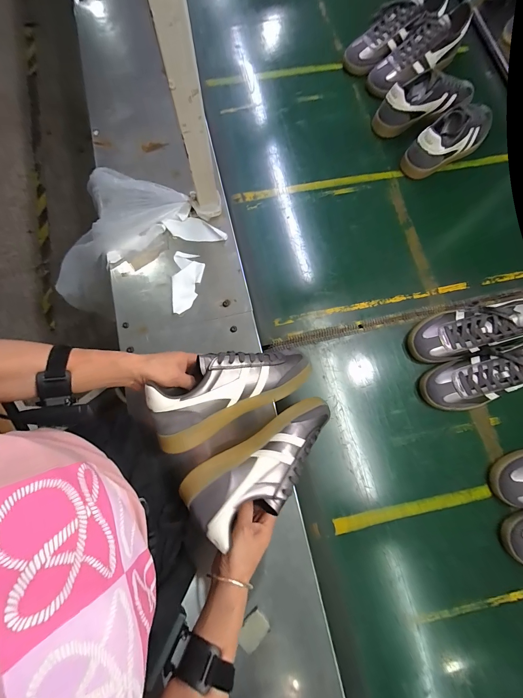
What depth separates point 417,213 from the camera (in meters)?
1.008

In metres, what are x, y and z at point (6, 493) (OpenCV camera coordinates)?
(-0.170, 0.096, 0.193)

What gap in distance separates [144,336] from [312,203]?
490 millimetres

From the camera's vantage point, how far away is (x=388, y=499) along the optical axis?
554mm

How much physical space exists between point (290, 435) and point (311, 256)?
15.96 inches

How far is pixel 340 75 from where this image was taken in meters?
0.776

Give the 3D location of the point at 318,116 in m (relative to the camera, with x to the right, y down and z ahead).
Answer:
(0.148, -0.603, 0.751)

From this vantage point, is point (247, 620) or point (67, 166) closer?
point (247, 620)

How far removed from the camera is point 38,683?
0.169 meters

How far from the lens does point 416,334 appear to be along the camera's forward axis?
0.593 m

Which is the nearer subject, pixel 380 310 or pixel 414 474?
pixel 414 474

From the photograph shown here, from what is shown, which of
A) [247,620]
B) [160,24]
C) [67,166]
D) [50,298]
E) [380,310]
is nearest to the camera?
[160,24]

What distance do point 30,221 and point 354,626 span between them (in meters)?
1.922

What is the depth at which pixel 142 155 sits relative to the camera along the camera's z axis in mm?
675

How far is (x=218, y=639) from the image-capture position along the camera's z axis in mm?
336

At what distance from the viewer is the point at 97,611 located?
21.5 cm

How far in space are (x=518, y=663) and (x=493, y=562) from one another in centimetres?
20.7

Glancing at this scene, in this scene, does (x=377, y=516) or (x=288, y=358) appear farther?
(x=377, y=516)

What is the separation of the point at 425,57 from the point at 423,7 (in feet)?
0.379

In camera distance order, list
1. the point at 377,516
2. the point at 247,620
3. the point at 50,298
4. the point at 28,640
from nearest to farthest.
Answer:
the point at 28,640, the point at 247,620, the point at 377,516, the point at 50,298

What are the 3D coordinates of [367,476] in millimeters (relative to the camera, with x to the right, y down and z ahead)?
(199, 240, 561)

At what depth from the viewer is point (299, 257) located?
2.152ft

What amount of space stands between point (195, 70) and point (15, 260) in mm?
1488
